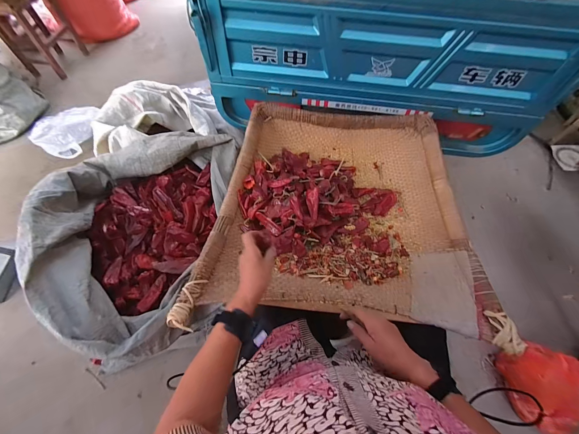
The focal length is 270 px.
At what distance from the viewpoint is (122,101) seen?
1.21 metres

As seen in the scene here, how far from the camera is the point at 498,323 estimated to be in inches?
21.55

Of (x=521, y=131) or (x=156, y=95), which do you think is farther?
(x=156, y=95)

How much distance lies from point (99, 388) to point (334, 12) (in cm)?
136.5

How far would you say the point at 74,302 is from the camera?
0.46 metres

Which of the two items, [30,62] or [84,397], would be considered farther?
[30,62]

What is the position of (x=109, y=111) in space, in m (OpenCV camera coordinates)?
(-0.818, -0.478, 1.220)

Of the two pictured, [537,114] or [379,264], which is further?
[537,114]

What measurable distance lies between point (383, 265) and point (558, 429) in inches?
36.32

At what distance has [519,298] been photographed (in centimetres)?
133.8

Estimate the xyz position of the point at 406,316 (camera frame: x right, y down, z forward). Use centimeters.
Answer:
(24.8, 21.1, 56.8)

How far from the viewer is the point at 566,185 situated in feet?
5.15

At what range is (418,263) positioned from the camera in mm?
667

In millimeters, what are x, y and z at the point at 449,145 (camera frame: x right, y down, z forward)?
(631, -279, 1055)

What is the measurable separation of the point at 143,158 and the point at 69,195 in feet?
0.61

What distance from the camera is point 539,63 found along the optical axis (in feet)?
2.50

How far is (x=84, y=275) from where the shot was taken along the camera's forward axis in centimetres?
51.4

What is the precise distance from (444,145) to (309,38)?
2.184 ft

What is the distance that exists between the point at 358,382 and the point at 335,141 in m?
0.72

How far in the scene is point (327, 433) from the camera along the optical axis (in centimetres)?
26.0

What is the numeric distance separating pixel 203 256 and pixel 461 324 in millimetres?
560

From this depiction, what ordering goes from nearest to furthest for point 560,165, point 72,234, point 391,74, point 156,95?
point 72,234, point 391,74, point 156,95, point 560,165

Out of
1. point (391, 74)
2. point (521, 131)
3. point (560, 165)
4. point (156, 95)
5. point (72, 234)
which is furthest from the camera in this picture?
point (560, 165)
